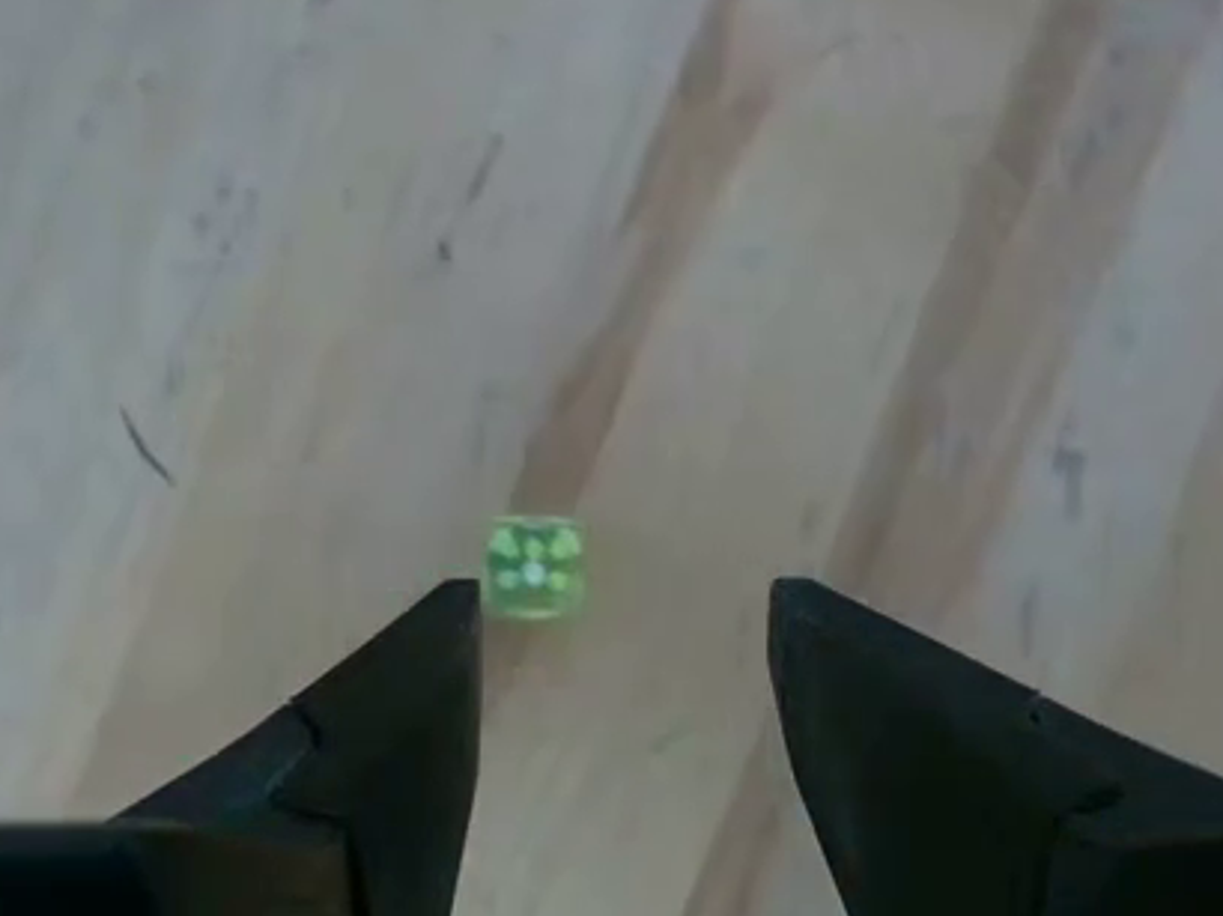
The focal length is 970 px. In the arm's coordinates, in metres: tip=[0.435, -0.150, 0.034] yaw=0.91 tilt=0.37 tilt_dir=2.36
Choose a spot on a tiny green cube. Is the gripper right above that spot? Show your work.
Tiny green cube: pixel (529, 568)
Going straight down, the gripper lands at: (593, 573)
Error right in the image: about -0.010 m
Error up in the image: about 0.001 m
Image right, in the arm's axes = (cos(yaw), sin(yaw)) = (cos(0.91), sin(0.91)) = (0.614, 0.790)
Image up, in the arm's axes = (-sin(yaw), cos(yaw)) = (-0.790, 0.614)
Move = error right * image right + error up * image up = -0.010 * (0.614, 0.790) + 0.001 * (-0.790, 0.614) = (-0.007, -0.007) m
Target = tip + move = (0.435, -0.150) + (-0.007, -0.007) = (0.428, -0.157) m
Distance to move = sqrt((-0.007)^2 + (-0.007)^2) = 0.010 m
Lined up (within 0.02 m)? 0.010 < 0.02, so yes
